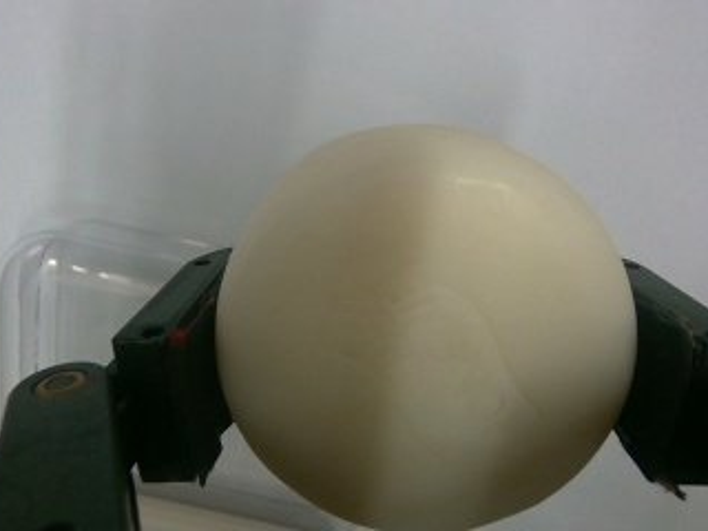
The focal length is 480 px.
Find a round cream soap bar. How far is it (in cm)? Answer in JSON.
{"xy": [428, 317], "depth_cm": 7.0}
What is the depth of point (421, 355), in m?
0.07
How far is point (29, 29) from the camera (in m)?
0.15
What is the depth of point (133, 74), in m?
0.15
